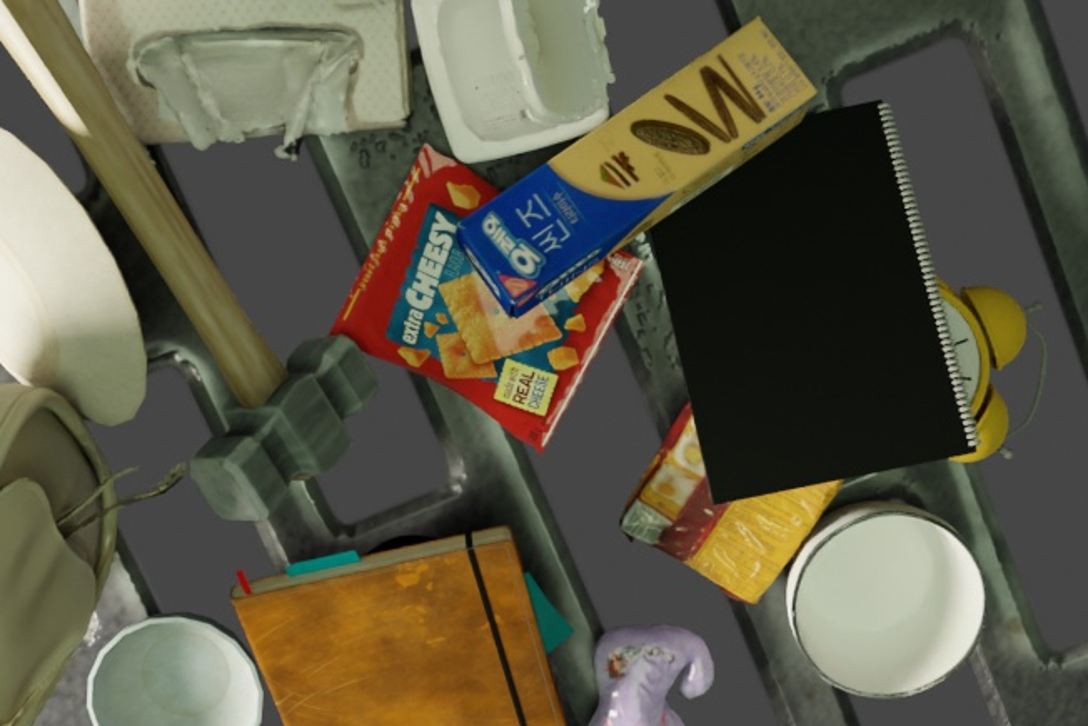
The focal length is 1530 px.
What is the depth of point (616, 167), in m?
0.816
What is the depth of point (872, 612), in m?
0.882
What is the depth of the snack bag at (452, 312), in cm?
89.2
